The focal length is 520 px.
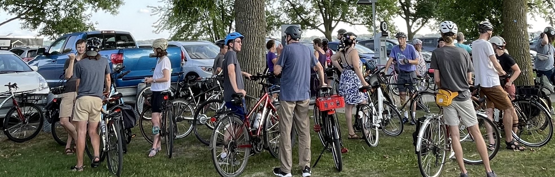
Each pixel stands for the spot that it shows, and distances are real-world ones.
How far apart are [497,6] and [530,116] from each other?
3.76 m

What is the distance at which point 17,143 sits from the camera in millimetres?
8273

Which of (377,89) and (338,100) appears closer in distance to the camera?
(338,100)

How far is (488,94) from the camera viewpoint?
653 centimetres

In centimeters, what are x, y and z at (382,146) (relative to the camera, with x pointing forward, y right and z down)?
(705, 141, 78)

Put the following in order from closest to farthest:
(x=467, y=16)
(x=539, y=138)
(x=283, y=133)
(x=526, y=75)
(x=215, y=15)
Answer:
(x=283, y=133), (x=539, y=138), (x=526, y=75), (x=467, y=16), (x=215, y=15)

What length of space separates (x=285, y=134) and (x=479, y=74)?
264 centimetres

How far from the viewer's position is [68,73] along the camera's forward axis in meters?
7.14

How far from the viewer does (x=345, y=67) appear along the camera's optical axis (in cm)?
742

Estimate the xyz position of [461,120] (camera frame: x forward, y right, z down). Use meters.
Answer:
(5.32, 1.86, 0.32)

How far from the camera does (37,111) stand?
8.43m

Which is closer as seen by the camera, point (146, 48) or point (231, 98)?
point (231, 98)

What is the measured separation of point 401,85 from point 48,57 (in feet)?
25.7

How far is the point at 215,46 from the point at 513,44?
302 inches

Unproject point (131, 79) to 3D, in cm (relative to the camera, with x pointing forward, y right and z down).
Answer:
(1092, -305, -19)

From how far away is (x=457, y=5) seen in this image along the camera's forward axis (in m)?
11.3

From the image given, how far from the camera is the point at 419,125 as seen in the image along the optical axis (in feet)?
17.7

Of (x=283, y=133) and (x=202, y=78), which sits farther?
(x=202, y=78)

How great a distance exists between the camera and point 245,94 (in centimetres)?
624

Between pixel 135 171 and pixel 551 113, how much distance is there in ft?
17.9

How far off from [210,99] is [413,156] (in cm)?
353

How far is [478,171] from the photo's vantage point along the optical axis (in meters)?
5.68

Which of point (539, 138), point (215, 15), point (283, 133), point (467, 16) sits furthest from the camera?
point (215, 15)
